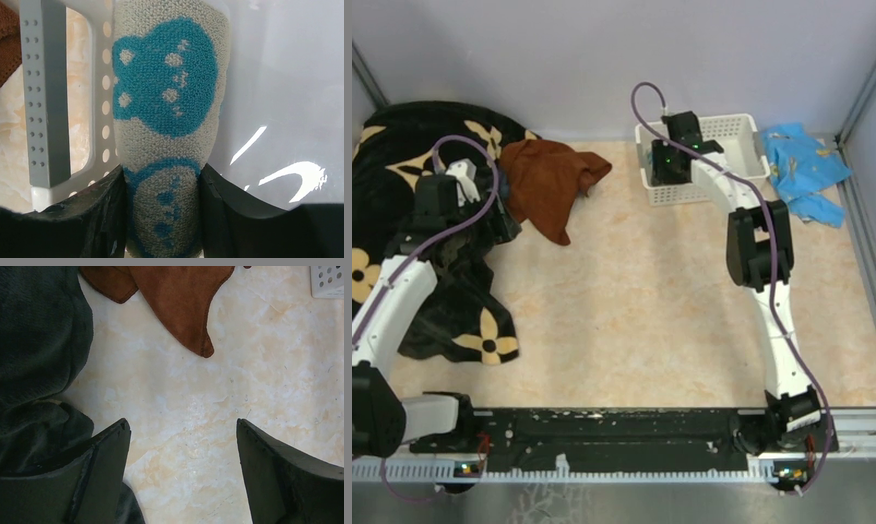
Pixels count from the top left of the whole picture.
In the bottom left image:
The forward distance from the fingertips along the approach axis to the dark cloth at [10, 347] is 3 centimeters.
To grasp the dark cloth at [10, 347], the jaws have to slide left.
